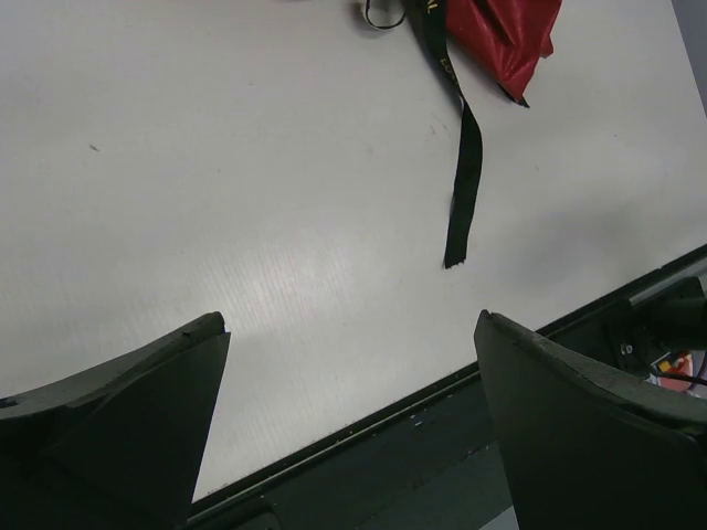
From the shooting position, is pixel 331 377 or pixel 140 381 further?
pixel 331 377

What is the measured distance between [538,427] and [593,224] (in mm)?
489

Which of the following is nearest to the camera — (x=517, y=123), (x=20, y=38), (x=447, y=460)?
(x=20, y=38)

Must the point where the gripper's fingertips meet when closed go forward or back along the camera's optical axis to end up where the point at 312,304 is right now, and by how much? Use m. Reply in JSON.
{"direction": "forward", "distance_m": 0.219}

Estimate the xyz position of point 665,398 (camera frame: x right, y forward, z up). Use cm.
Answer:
(5.4, 7.5, -2.2)

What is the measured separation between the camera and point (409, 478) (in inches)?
15.14

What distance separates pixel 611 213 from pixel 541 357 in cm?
51.5

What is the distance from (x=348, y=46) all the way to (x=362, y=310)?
0.248m

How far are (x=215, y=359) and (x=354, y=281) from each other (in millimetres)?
252

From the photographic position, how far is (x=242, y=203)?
0.353 meters

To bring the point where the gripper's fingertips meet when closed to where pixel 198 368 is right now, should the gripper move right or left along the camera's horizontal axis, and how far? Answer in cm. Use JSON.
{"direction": "left", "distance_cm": 4.3}

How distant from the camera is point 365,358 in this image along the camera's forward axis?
1.257 feet

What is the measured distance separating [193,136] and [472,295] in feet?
0.963

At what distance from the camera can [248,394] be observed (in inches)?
13.41

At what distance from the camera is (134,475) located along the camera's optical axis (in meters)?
0.087

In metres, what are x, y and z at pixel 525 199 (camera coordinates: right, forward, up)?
(0.187, 0.476, 0.080)

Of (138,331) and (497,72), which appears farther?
(497,72)

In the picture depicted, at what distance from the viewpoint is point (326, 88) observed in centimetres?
39.3

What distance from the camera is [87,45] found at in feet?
1.044

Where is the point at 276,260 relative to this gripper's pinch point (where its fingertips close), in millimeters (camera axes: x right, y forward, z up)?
(-64, 211, 27)

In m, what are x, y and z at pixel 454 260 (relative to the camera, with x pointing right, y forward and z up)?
(0.098, 0.430, 0.012)

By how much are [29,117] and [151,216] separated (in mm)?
103

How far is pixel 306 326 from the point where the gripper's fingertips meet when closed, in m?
0.221

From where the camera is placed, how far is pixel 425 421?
39.8cm

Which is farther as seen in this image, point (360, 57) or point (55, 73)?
point (360, 57)

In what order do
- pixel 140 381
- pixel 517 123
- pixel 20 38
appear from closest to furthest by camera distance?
1. pixel 140 381
2. pixel 20 38
3. pixel 517 123

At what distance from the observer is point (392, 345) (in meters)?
0.395
